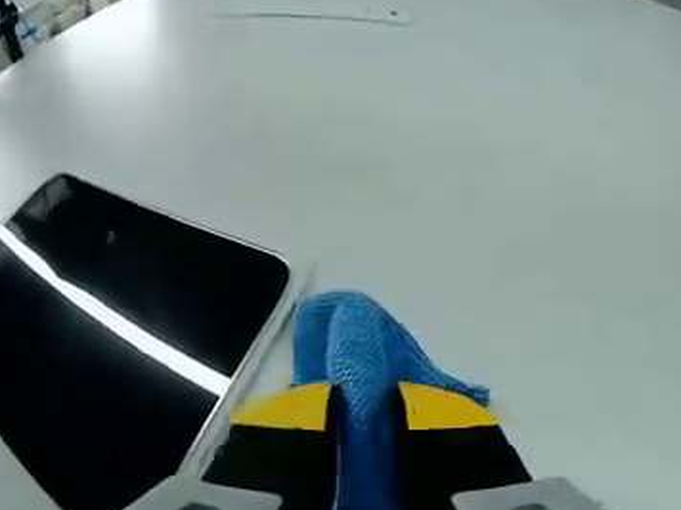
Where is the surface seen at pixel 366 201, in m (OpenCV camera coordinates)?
(0.014, -0.029, 0.217)

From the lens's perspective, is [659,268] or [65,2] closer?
[659,268]

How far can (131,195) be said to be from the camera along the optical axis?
23.5 centimetres

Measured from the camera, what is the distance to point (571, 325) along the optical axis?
158 mm

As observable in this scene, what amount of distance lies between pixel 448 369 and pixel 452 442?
71 millimetres

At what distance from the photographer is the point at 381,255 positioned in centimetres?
19.3

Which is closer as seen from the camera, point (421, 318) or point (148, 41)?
point (421, 318)

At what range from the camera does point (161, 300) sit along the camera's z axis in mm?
177

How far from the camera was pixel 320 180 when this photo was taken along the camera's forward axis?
0.755ft

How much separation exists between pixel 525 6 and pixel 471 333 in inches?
20.95

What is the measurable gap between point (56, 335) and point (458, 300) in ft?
0.644

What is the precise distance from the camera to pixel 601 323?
0.512 feet

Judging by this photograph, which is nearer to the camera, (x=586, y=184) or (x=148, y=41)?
(x=586, y=184)

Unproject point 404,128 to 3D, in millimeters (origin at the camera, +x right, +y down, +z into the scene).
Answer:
(43, -84, 259)

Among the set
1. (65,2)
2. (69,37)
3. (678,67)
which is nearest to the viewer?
(678,67)

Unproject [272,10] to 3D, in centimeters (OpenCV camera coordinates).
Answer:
(-9.4, -32.8, 46.8)

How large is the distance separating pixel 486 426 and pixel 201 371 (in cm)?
11.2

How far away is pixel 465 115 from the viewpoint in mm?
266

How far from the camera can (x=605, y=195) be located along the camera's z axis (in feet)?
0.676

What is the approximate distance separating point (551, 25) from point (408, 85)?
288 mm

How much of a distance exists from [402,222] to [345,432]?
122 mm

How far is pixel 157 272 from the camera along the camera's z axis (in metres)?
0.188

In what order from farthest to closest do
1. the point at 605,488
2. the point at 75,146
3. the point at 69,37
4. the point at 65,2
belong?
the point at 65,2 → the point at 69,37 → the point at 75,146 → the point at 605,488
